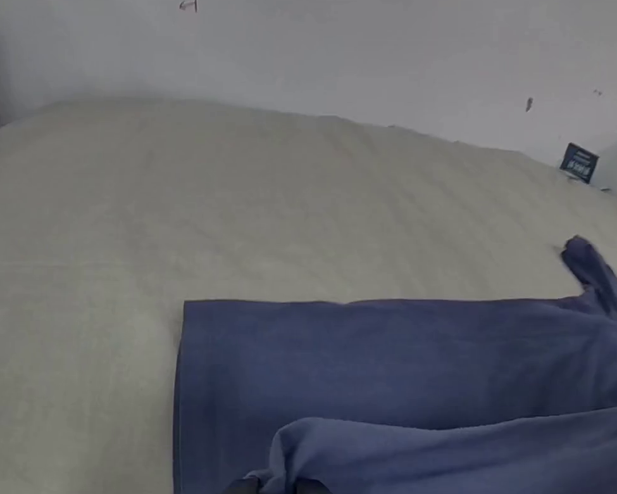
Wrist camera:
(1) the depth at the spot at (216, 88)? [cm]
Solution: The depth is 89.7 cm.
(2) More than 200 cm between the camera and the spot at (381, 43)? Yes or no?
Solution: No
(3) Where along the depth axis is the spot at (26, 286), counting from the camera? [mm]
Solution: Roughly 236 mm from the viewpoint.
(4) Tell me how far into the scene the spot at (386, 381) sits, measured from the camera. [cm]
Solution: The depth is 22.1 cm.
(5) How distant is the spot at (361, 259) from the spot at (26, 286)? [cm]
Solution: Estimated: 29.9 cm.
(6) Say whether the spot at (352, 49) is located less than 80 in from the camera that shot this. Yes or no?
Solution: Yes
